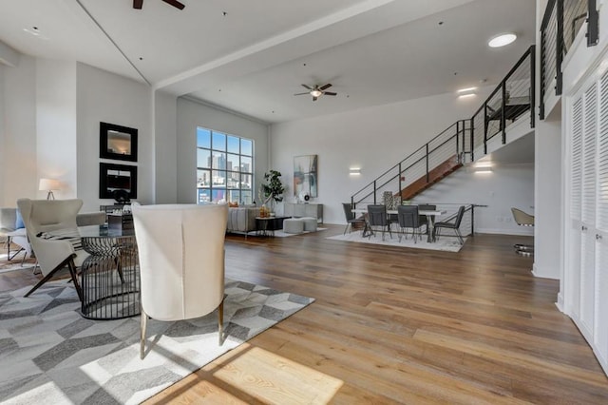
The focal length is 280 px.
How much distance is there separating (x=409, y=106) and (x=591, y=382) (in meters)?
8.88

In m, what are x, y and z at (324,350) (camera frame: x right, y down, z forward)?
(0.15, 1.07, 1.99)

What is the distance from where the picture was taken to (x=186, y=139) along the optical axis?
9.11 m

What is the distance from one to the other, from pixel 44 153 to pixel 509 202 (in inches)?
474

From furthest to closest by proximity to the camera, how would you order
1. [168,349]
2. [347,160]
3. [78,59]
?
[347,160]
[78,59]
[168,349]

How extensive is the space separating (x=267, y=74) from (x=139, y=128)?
383 cm

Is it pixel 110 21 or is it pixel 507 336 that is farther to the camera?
pixel 110 21

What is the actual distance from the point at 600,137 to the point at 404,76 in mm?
6046

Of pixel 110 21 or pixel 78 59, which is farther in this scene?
pixel 78 59

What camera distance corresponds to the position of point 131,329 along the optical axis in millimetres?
2281

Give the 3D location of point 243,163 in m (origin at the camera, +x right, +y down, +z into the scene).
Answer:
(-2.50, -1.64, 11.45)

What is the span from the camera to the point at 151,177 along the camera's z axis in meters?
7.84

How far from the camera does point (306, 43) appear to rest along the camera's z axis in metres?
5.15

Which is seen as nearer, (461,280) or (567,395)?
(567,395)

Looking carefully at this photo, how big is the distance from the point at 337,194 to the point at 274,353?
29.8 ft

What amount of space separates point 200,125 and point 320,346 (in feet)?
29.9

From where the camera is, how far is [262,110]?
10.4 metres

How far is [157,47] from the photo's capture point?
5707mm

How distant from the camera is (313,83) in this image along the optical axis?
7707 millimetres

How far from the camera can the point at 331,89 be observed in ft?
27.2

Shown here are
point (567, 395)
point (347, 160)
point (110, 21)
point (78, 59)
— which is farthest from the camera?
point (347, 160)

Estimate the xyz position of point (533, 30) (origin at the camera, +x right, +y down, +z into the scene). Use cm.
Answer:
(427, -319, 513)

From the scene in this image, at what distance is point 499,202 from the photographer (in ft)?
25.8
